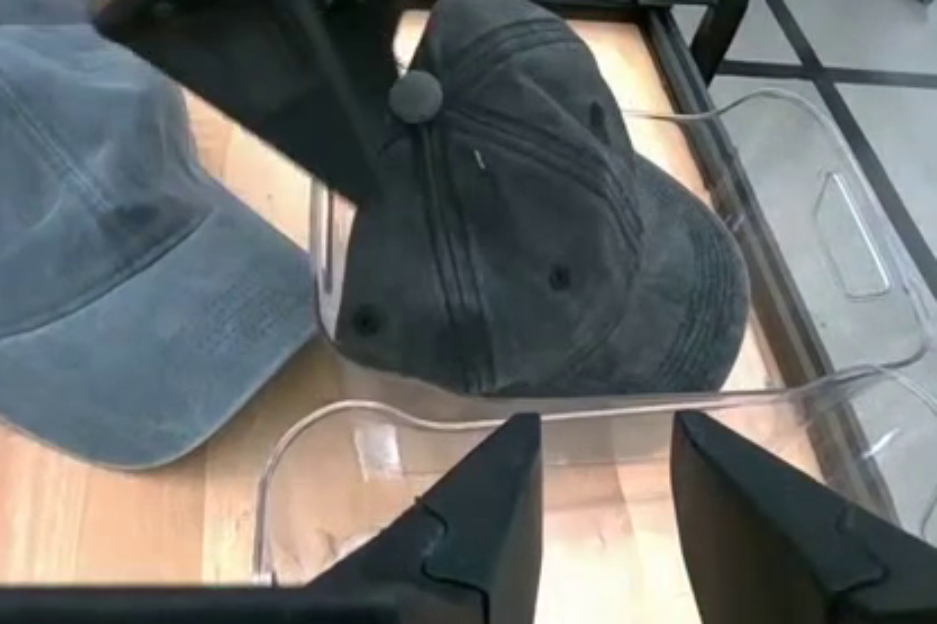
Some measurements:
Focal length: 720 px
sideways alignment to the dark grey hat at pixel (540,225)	8 mm to the left
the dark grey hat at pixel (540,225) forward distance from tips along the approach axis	136 mm
